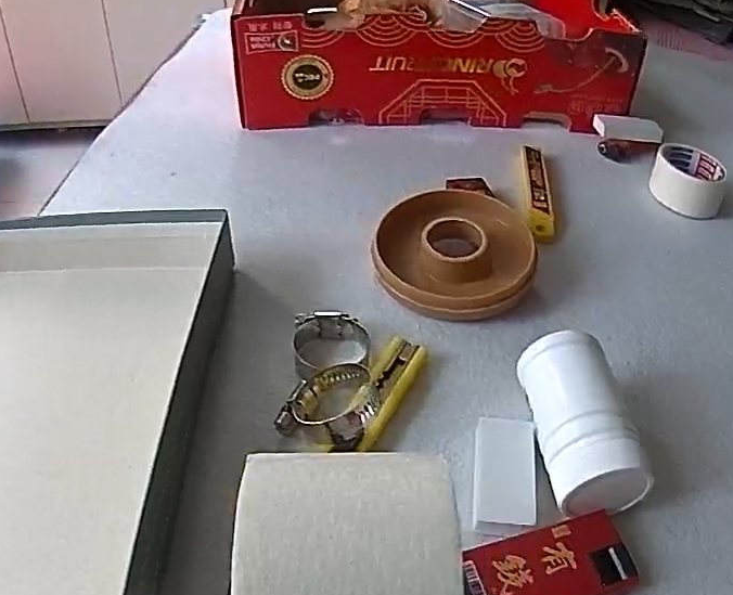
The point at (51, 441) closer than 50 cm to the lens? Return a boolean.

true

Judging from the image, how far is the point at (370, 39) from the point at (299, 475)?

approximately 39.3 cm

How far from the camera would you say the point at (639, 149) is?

approximately 47.3 cm

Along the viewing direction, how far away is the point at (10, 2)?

approximately 129.9 cm

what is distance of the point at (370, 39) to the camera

approximately 42.8 cm

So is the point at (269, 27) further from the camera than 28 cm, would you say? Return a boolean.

true

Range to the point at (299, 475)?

approximately 8.9 cm

